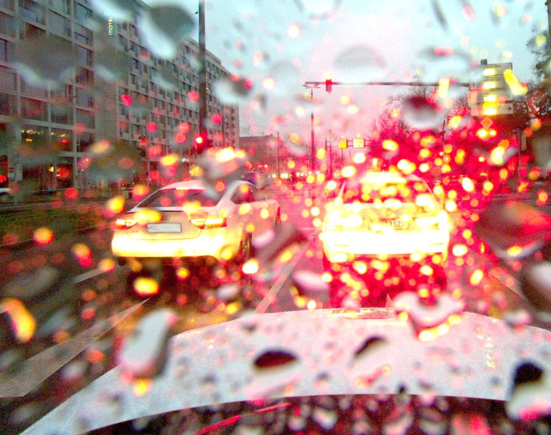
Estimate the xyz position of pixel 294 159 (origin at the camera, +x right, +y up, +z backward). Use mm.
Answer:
(2751, 7543, -49119)

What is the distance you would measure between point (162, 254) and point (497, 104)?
14564 mm

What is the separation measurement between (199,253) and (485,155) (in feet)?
241

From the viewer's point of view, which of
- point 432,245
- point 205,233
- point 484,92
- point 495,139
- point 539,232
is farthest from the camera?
point 495,139

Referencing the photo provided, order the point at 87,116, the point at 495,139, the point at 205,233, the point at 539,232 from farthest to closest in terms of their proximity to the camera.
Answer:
the point at 87,116 > the point at 495,139 > the point at 539,232 > the point at 205,233

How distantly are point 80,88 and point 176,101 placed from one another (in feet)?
80.3

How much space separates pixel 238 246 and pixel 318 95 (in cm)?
6422

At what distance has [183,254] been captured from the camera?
5641 millimetres

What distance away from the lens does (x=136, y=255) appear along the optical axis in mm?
5768

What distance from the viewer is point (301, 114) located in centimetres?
4369

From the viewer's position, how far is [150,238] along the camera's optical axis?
5.74 metres

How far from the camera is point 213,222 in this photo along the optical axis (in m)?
5.68

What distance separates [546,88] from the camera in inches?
504

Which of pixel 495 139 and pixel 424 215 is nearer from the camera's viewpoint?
pixel 424 215

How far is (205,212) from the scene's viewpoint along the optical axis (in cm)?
568

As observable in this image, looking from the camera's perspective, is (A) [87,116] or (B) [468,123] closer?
(B) [468,123]

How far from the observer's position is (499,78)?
1375 centimetres

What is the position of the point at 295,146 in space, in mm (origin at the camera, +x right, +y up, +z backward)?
(2878, 9220, -48882)

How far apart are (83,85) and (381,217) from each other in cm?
6551

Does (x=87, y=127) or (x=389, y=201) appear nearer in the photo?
(x=389, y=201)

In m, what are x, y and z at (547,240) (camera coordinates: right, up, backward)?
(5.68, -0.54, -7.02)

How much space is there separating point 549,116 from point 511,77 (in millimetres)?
2266

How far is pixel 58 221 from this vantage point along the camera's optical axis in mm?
14133
